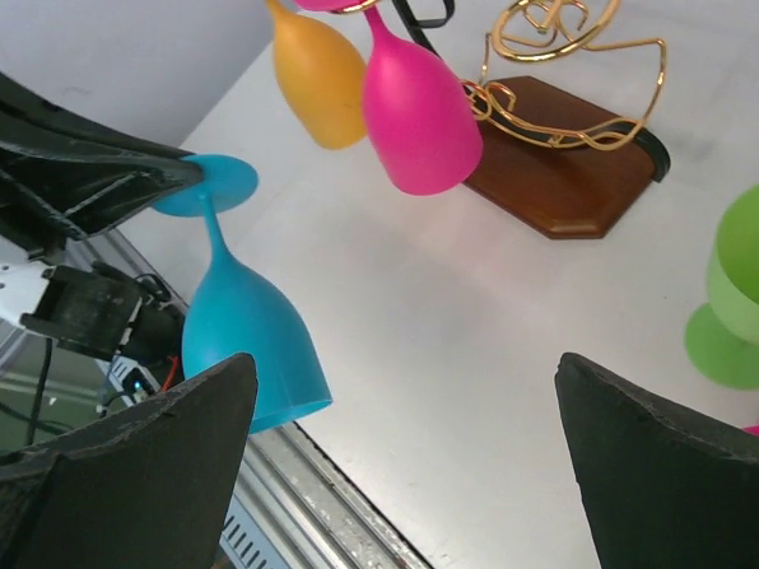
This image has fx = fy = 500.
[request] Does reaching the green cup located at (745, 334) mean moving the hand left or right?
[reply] right
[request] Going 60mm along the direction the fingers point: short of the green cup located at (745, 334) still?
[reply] yes
